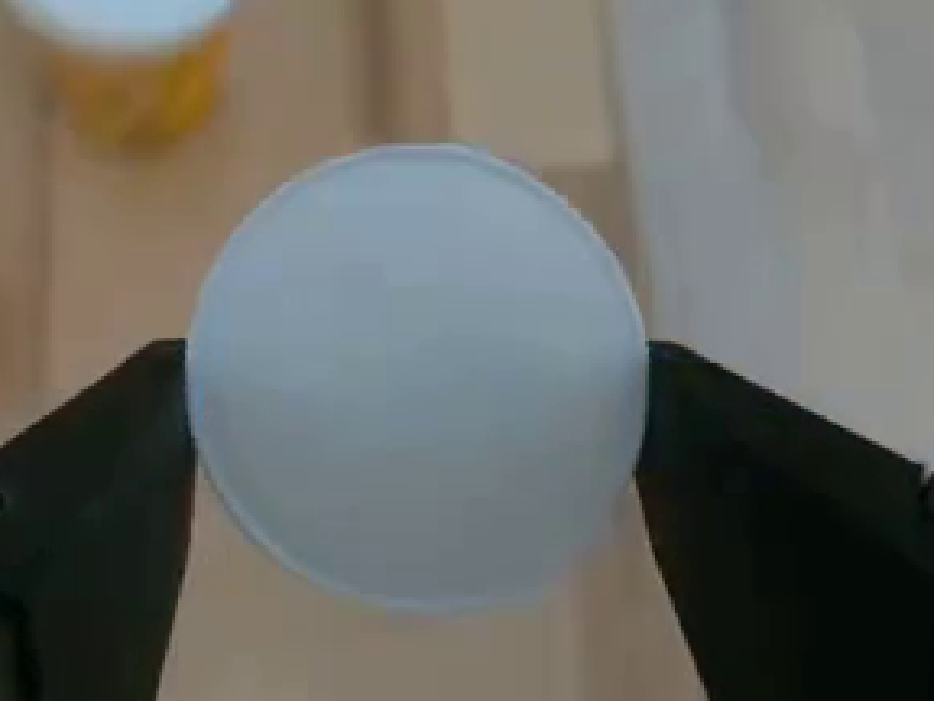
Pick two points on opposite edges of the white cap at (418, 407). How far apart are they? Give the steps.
Physical span ≈ 4.5 cm
Edge pixels: (418, 147), (418, 608)
Span in pixels = 608 - 147 = 461 px
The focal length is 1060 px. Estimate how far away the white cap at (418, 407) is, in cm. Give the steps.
Distance = focal length * physical span / span in pixels = 1060 * 4.5 / 461 = 10.3 cm
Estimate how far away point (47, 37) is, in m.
0.186
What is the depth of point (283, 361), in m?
0.101
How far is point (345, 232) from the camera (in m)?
0.102
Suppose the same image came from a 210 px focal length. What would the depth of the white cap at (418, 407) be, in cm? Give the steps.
Distance = focal length * physical span / span in pixels = 210 * 4.5 / 461 = 2.0 cm
